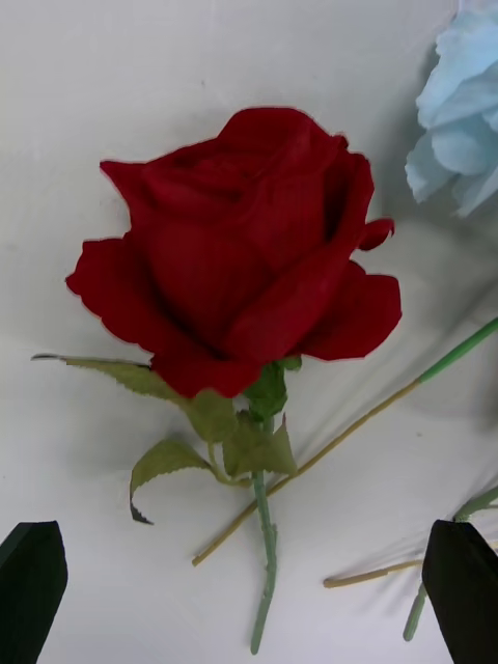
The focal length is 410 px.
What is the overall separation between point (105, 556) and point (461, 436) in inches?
7.83

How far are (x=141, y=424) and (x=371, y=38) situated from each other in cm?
16.8

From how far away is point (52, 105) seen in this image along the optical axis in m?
0.122

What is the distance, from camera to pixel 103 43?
11.8 cm

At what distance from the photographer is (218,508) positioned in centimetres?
20.9

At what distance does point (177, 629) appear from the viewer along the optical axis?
248 millimetres

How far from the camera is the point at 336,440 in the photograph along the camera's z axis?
20.2 centimetres

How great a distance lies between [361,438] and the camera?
205 mm

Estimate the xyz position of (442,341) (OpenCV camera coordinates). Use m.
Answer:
(0.091, 0.004, 0.188)

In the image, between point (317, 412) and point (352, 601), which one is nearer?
point (317, 412)

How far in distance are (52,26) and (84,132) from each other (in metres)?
0.027

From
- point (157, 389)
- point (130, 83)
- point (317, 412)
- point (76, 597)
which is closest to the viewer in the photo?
point (130, 83)

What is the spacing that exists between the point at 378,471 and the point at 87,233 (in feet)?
0.602

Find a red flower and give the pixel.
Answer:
[239,250]

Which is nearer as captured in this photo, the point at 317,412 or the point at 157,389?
the point at 157,389

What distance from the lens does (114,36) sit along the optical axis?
0.117 meters

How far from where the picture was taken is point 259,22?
122 mm

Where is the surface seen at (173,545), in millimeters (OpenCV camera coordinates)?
(-39, 113, 215)
